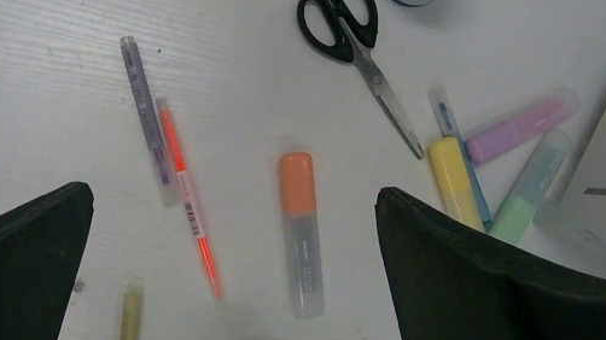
To keep the purple pen @ [552, 109] in view, which half of the photo should you cover, the right or left?
left
Would a gripper starting at the left edge of the image have more or less risk of hitting the purple pen @ [552, 109] than one at the right edge?
less
If the photo is rotated 90 degrees clockwise, which ends up farther right: the scissors or the purple pen @ [552, 109]?
the scissors
Sweeping the gripper from the image's left edge toward its right edge, which object does it meet first, the scissors or the thin orange-red pen @ [169, 129]?
the thin orange-red pen
